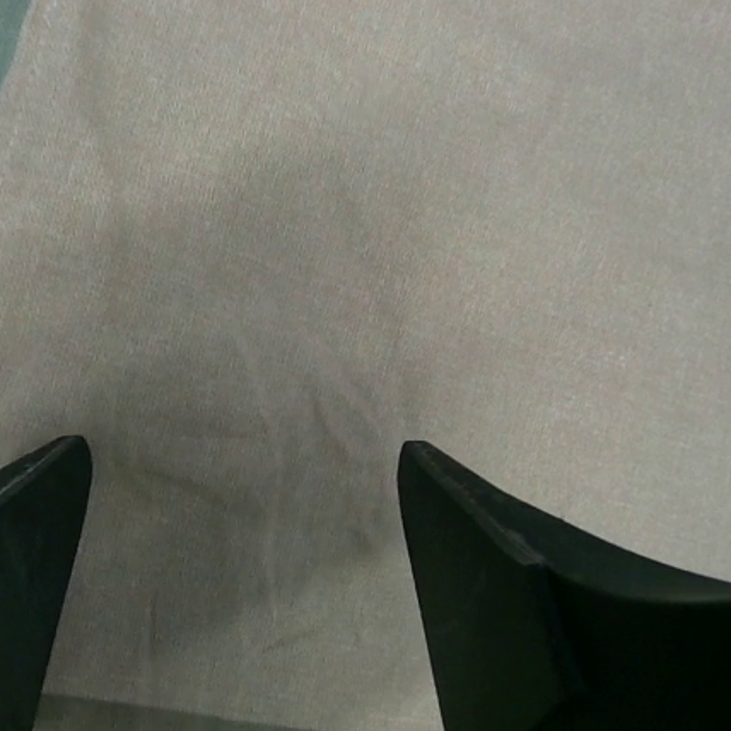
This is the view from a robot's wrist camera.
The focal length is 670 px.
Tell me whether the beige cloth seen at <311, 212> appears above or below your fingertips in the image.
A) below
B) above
B) above
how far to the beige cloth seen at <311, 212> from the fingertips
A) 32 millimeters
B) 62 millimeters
B) 62 millimeters
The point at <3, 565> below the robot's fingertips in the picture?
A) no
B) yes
B) yes
